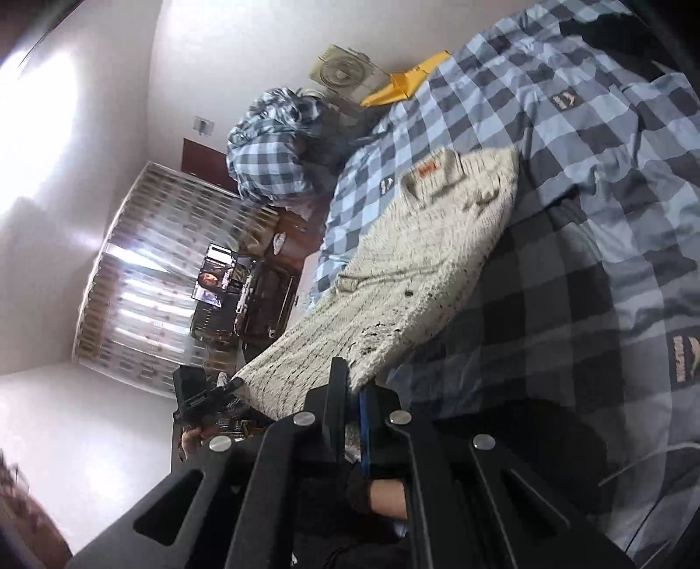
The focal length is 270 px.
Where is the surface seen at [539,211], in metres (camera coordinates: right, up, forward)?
(0.238, 0.109, 0.263)

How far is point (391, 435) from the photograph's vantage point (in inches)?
2.92

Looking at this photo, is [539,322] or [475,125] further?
[475,125]

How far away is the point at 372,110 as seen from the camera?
33.62 inches

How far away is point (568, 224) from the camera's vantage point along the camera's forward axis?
228mm

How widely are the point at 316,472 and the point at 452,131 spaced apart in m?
0.602

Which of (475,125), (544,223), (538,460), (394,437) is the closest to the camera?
(394,437)

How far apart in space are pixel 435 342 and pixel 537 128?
1.233ft

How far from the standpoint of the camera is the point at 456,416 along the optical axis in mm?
285

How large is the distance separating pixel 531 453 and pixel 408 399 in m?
0.192

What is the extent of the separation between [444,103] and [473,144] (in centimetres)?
22.1

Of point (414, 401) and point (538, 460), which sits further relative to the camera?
point (414, 401)

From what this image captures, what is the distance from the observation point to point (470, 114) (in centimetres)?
41.9

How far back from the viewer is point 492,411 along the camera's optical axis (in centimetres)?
25.1

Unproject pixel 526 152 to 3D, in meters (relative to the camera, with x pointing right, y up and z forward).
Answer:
(0.263, 0.217, 0.292)

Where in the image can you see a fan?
(344,70)

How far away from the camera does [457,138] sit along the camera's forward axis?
0.435 meters

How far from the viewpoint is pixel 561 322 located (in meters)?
0.218
